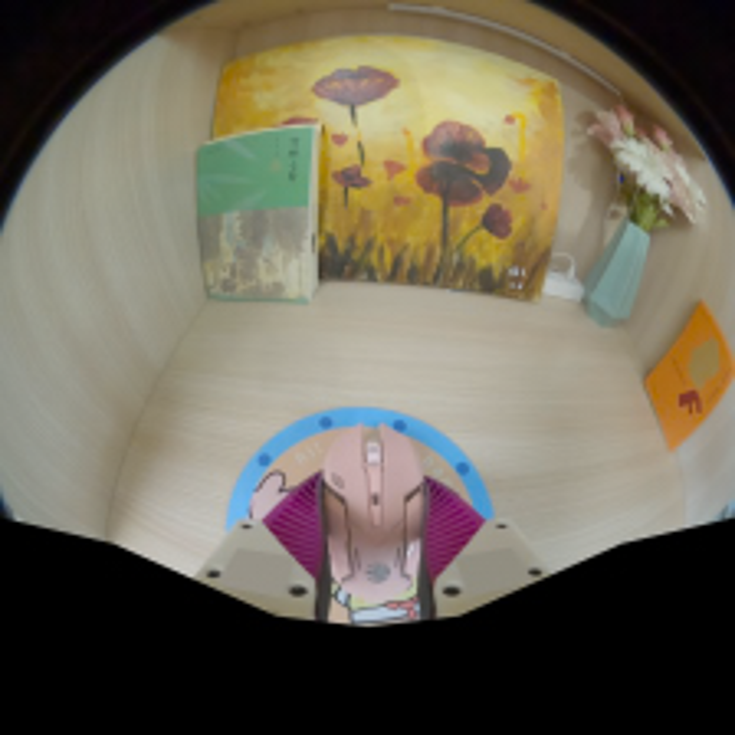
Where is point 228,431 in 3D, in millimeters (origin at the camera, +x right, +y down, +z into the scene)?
(-132, 61, 243)

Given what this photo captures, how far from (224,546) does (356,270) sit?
36.7cm

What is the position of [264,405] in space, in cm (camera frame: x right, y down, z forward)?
(-10.1, 3.8, 26.5)

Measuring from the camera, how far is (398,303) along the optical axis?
372mm

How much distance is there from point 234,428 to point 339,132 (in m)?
0.363

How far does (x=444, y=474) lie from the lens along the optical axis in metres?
0.223

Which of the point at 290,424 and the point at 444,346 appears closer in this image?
the point at 290,424

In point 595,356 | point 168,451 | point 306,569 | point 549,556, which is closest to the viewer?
point 306,569

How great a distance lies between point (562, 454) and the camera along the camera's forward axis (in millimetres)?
229

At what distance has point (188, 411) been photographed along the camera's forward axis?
254 mm

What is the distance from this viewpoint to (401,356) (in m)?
0.311

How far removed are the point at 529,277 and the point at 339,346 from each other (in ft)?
0.961

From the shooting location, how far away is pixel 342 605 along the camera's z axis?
5.86 inches

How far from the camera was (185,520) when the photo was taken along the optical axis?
180mm

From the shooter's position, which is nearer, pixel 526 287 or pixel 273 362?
pixel 273 362

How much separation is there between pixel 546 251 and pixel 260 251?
395 mm

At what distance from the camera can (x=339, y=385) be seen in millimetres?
284

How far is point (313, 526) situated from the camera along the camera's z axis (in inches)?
3.94

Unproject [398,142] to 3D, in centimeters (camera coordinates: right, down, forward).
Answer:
(3.8, -27.6, 27.2)

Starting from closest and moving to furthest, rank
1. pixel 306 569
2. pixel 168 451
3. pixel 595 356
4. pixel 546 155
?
pixel 306 569
pixel 168 451
pixel 546 155
pixel 595 356

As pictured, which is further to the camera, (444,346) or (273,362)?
(444,346)

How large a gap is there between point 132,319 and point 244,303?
0.172m

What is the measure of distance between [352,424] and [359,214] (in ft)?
0.861
